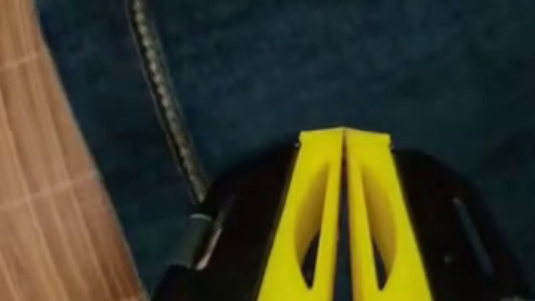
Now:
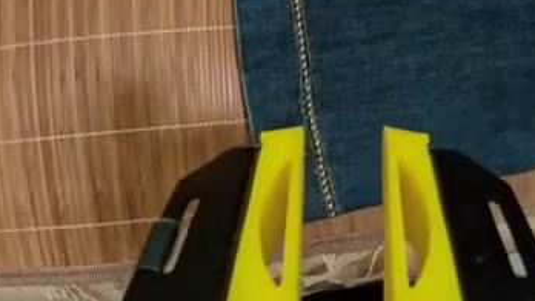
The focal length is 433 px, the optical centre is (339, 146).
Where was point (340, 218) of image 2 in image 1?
out of view
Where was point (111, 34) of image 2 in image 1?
out of view
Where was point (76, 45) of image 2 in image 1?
out of view
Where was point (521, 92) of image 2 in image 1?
out of view
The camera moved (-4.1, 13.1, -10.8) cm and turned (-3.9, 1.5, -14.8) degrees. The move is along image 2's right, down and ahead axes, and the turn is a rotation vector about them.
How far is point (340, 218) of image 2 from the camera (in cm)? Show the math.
In image 1: out of view, so can't triangulate
Estimated depth ~ 36.8 cm
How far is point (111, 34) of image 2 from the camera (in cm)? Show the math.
In image 1: out of view, so can't triangulate
Estimated depth ~ 29.7 cm
